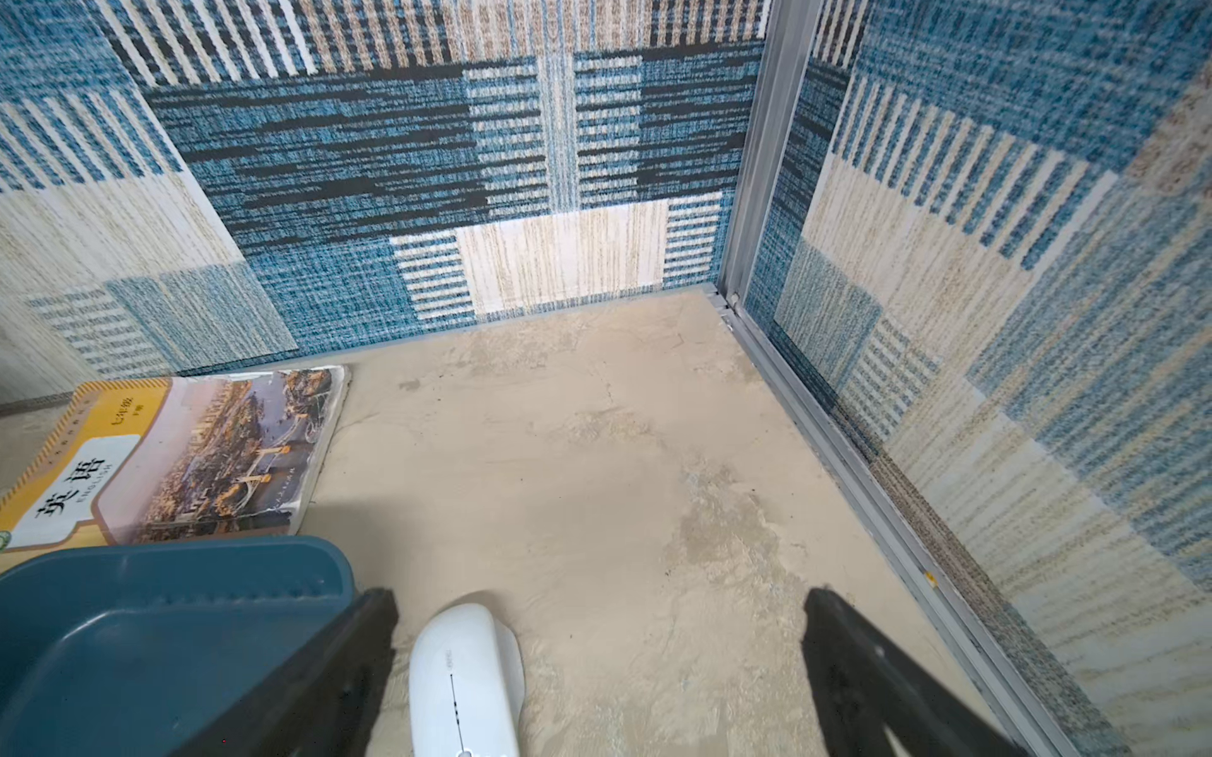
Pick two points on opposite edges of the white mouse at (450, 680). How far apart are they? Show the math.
Real size ≈ 7.2 cm
Edge pixels: (409, 680), (523, 680)
Size in the image = 523 - 409 = 114 px
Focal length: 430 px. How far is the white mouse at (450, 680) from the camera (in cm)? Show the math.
Depth = focal length * real size / size in the image = 430 * 7.2 / 114 = 27.2 cm
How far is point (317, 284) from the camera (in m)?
0.477
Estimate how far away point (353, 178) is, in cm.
42.3
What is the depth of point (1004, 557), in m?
0.324
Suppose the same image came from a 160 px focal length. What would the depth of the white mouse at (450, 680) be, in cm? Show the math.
Depth = focal length * real size / size in the image = 160 * 7.2 / 114 = 10.1 cm
